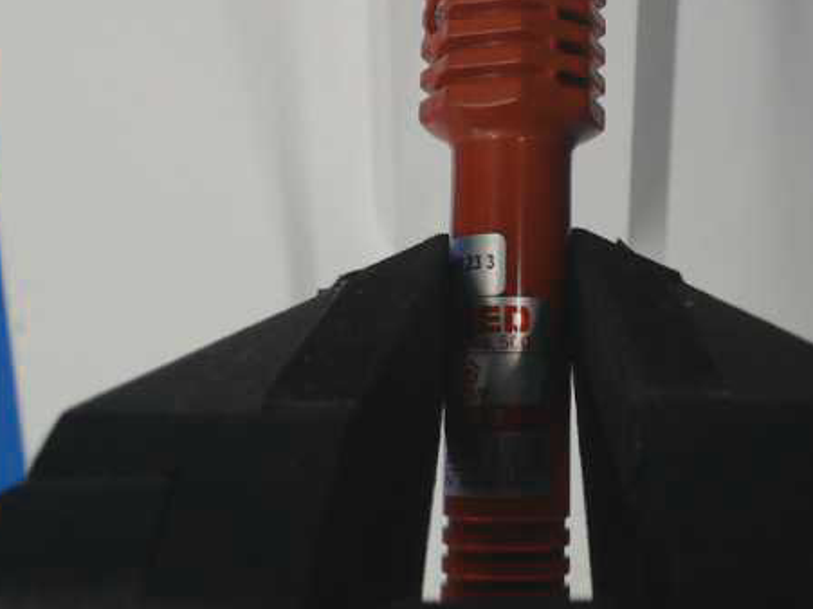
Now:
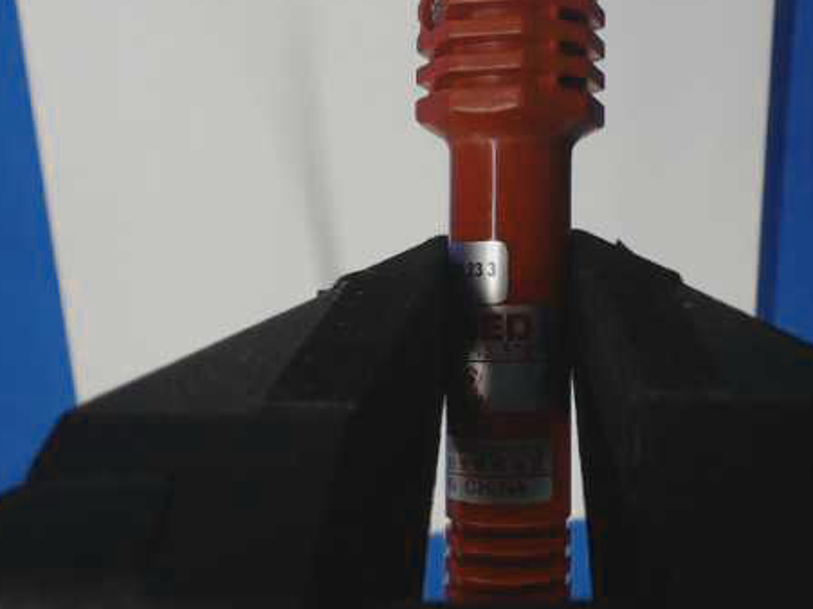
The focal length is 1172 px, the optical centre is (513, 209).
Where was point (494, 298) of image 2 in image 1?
moved
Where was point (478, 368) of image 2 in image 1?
moved
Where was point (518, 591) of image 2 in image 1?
moved
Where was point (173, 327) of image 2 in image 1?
out of view
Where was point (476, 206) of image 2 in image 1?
moved
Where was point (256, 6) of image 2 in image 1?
hidden
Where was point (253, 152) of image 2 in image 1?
hidden
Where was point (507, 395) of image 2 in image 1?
moved
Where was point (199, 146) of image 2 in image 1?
hidden
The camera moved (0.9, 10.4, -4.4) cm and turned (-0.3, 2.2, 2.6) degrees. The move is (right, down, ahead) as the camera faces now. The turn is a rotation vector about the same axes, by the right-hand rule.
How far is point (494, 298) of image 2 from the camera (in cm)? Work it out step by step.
Match in image 1: it moved, so can't triangulate
Depth by eye ~ 15.0 cm
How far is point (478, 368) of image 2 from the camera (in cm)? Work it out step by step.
Match in image 1: it moved, so can't triangulate
Depth by eye ~ 15.0 cm
